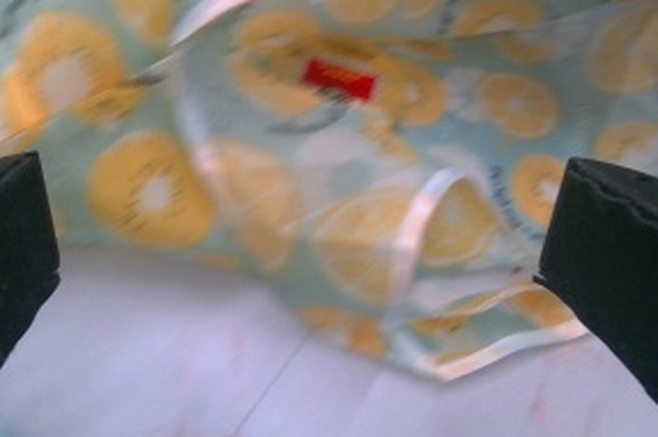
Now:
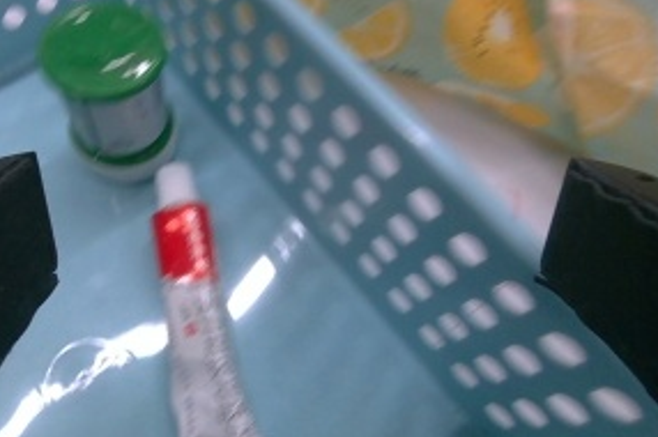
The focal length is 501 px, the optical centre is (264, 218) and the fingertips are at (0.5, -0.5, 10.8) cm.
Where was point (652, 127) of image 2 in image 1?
[312, 265]
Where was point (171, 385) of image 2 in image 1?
out of view
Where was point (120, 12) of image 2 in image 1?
out of view
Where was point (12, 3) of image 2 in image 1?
out of view
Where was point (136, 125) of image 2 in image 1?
out of view
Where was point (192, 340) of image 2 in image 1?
out of view
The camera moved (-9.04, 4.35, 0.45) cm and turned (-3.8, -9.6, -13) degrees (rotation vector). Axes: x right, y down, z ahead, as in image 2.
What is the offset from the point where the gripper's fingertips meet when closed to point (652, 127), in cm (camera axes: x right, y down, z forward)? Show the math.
Match in image 1: (312, 265)
Lens distortion: small
Without the rotation = (312, 265) rotated by (3.8, 9.6, 13) degrees = (389, 252)
Shift in x = 389 − 652 = -263 px
Pixels from centre = 389 − 264 = 125 px
Depth = (focal length × move right − pixels from centre × move ahead) / shift = (501 × (-9.04) − 125 × 0.45) / (-263) = (-4529.04 − 56.25) / (-263) = -4585.29 / (-263) = 17.4 cm
Right of the camera = (x − centre x) × depth / focal length = (652 − 264) × 17.4 / 501 = 13.5 cm
Down from the camera = (y − centre y) × depth / focal length = (127 − 218) × 17.4 / 501 = -3.2 cm
Offset = (right, down, depth) − fingertips = (13.5, -3.2, 17.4) − (0.5, -0.5, 10.8) = (13.0, -2.7, 6.6) cm
Would closing now pinch that exact spot? no
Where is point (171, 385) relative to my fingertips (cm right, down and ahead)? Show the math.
Match in image 1: out of view, so can't triangulate
Depth ≈ 16.2 cm
Right of the camera = (x − centre x) × depth / focal length = (171 − 264) × 16.2 / 501 = -3.0 cm
Down from the camera = (y − centre y) × depth / focal length = (385 − 218) × 16.2 / 501 = 5.4 cm
Offset = (right, down, depth) − fingertips = (-3.0, 5.4, 16.2) − (0.5, -0.5, 10.8) = (-3.5, 5.9, 5.4) cm
Would closing now pinch that exact spot? no
